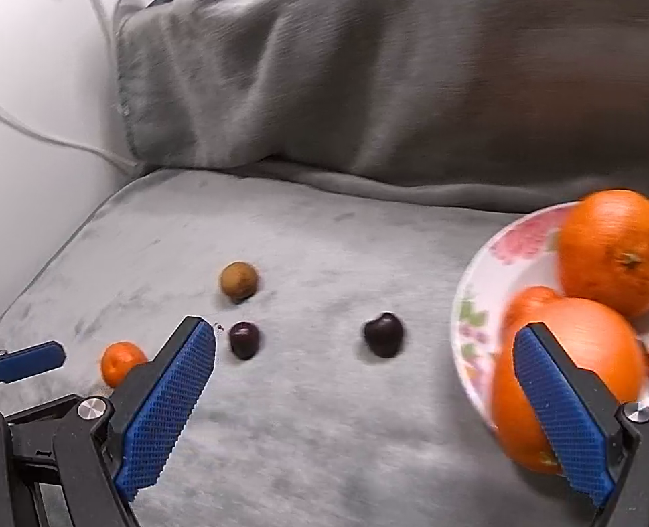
[request] How far from the camera would you say point x=461, y=210 is?
a. 953 millimetres
b. 1696 millimetres
c. 536 millimetres
d. 301 millimetres
[reply] d. 301 millimetres
[request] How far apart are point x=23, y=100 and point x=631, y=266 in real space, point to point?
a. 848 millimetres
b. 1260 millimetres
c. 571 millimetres
d. 1872 millimetres
[reply] c. 571 millimetres
[request] Determine whether point x=128, y=131 is positioned at a distance of less than 810 millimetres from the camera.
a. No
b. Yes
[reply] b. Yes
[request] Say which is nearer to the lens: point x=23, y=100 or point x=491, y=117.
a. point x=23, y=100
b. point x=491, y=117
[reply] b. point x=491, y=117
[request] What's the distance between point x=461, y=210 and point x=128, y=131?
a. 529 millimetres
b. 375 millimetres
[reply] b. 375 millimetres
[request] Point x=626, y=330 or point x=631, y=266: which one is nearer the camera?
a. point x=631, y=266
b. point x=626, y=330
[reply] b. point x=626, y=330
